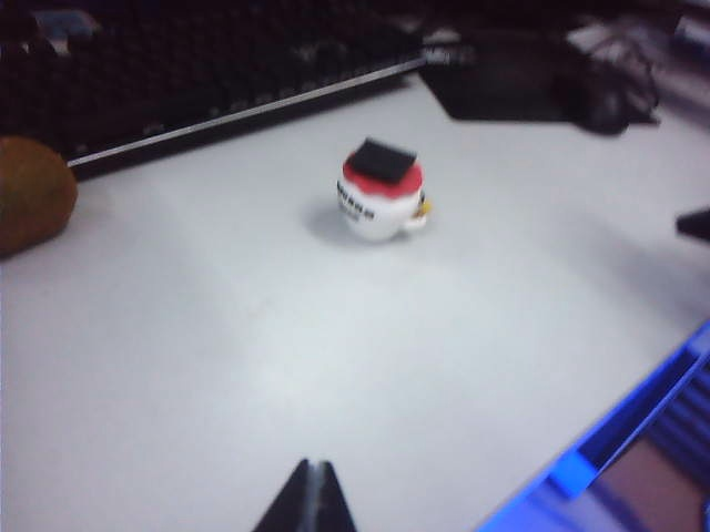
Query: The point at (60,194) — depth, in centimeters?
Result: Its depth is about 28.3 centimeters.
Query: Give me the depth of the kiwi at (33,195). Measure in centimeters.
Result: Roughly 26.9 centimeters from the viewpoint.
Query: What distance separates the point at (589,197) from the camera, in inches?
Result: The camera is 16.4 inches from the point at (589,197).
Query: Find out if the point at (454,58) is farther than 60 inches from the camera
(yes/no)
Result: No.
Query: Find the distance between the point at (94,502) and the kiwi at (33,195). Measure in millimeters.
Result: Somewhere around 166 millimeters.
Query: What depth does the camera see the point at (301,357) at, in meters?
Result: About 0.256 meters from the camera.
